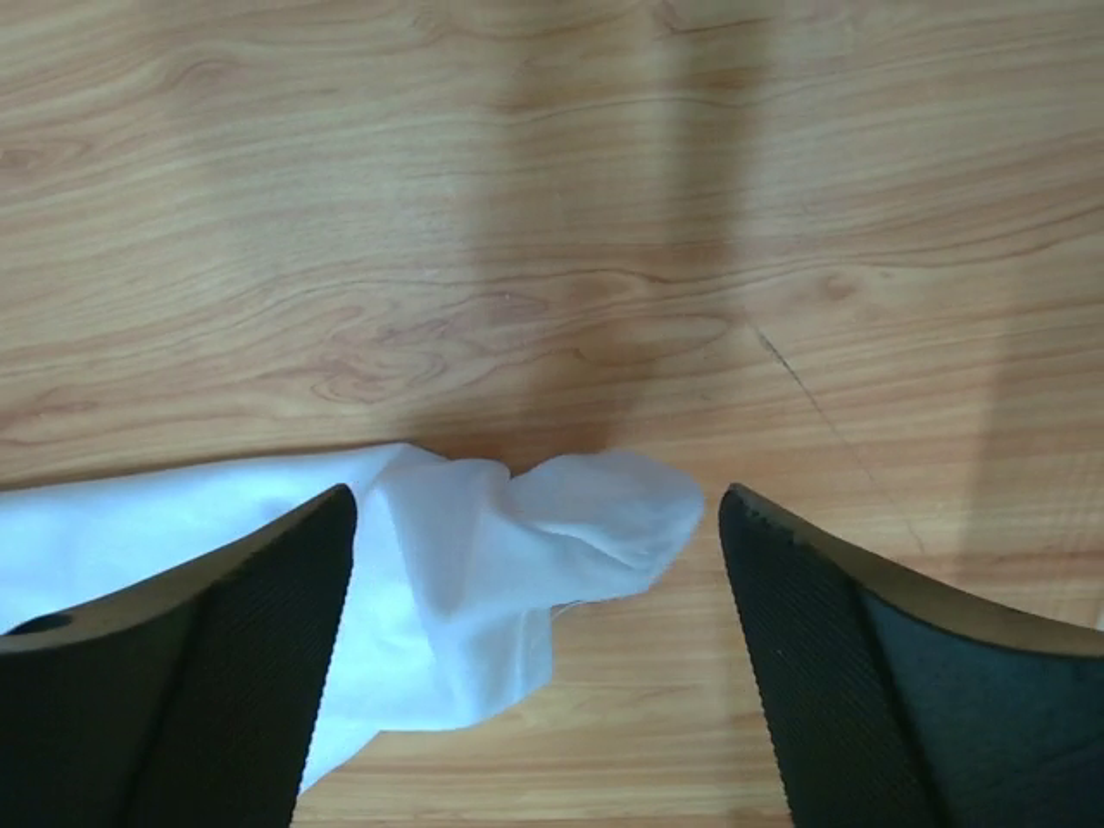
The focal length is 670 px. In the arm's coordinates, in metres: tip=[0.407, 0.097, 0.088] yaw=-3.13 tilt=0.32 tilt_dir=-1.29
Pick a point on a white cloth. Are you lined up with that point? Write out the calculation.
White cloth: pixel (466, 551)
Spot straight below the gripper: (559, 366)
Error right in the image ~ -0.026 m
Error up in the image ~ -0.046 m
Image right, in the arm's axes = (cos(yaw), sin(yaw)) = (cos(-3.13), sin(-3.13)) = (-1.000, -0.012)
Image up, in the arm's axes = (-sin(yaw), cos(yaw)) = (0.012, -1.000)
Move = error right * image right + error up * image up = -0.026 * (-1.000, -0.012) + (-0.046) * (0.012, -1.000) = (0.025, 0.046) m
Target = tip + move = (0.407, 0.097) + (0.025, 0.046) = (0.432, 0.143) m
Length of the move = sqrt(0.025**2 + 0.046**2) = 0.052 m
Lined up (within 0.02 m)? 0.052 >= 0.02, so no
